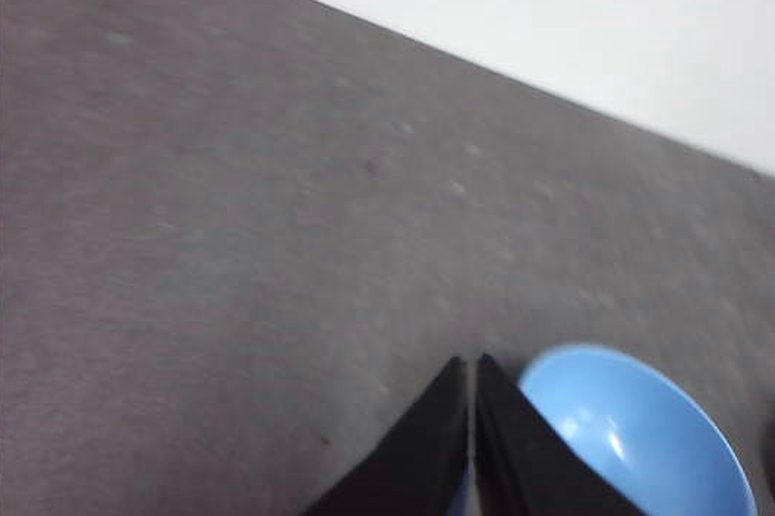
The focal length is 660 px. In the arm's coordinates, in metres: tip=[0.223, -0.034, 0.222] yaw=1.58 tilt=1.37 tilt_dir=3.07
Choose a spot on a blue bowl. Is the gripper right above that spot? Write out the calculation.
Blue bowl: pixel (645, 450)
Spot straight below the gripper: below the picture
Offset right in the picture: about 0.176 m
Offset up in the picture: about 0.160 m
Picture right, in the arm's axes = (cos(yaw), sin(yaw)) = (cos(1.58), sin(1.58)) = (-0.009, 1.000)
Picture up, in the arm's axes = (-sin(yaw), cos(yaw)) = (-1.000, -0.009)
Move = offset right * picture right + offset up * picture up = 0.176 * (-0.009, 1.000) + 0.160 * (-1.000, -0.009) = (-0.162, 0.175) m
New position = tip + move = (0.223, -0.034) + (-0.162, 0.175) = (0.061, 0.141) m
Length of the move = sqrt((-0.162)^2 + 0.175^2) = 0.238 m
Lined up (within 0.02 m)? 0.238 >= 0.02, so no
